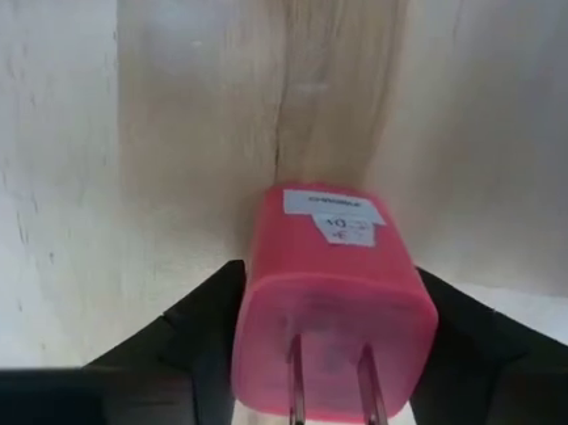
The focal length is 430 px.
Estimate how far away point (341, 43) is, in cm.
9.1
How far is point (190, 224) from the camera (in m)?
0.110
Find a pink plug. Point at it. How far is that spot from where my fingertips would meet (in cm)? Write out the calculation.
Where the fingertips would meet: pixel (324, 282), depth ≈ 10.9 cm
Pink plug: pixel (335, 331), depth ≈ 7.3 cm
Forward = object depth − fingertip depth = 7.3 − 10.9 = -3.6 cm
Right of the fingertips ≈ -0.1 cm
Down from the fingertips ≈ 0.2 cm
Straight-line distance = √(forward² + right² + down²) = √((-3.6)² + (-0.1)² + 0.2²) = 3.6 cm
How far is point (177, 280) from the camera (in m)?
0.117
